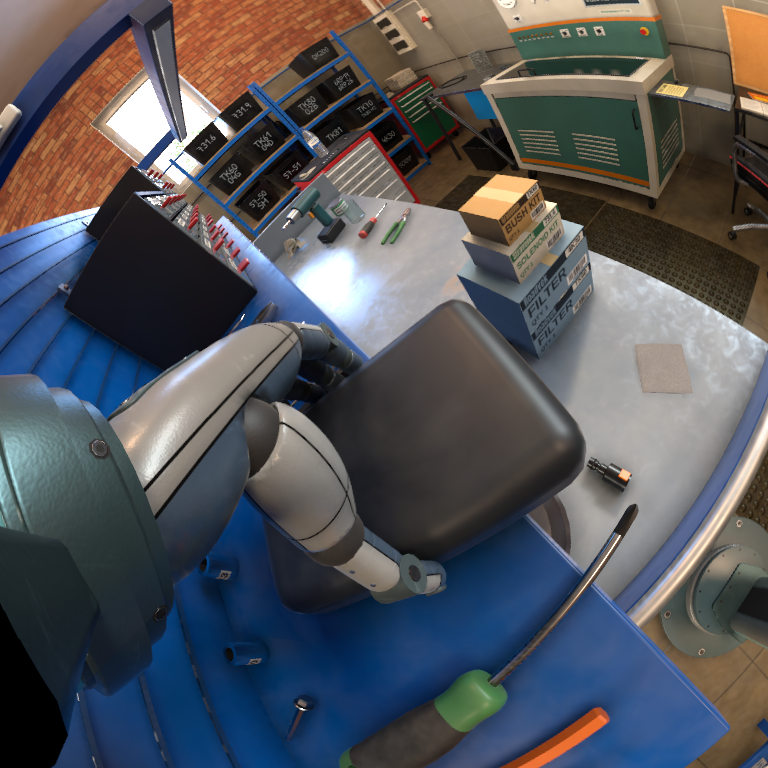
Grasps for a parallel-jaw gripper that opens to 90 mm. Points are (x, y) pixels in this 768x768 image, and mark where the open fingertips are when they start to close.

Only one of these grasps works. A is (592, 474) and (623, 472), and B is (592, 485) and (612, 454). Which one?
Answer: B

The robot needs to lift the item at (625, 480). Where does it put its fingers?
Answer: [[598, 488], [616, 459]]

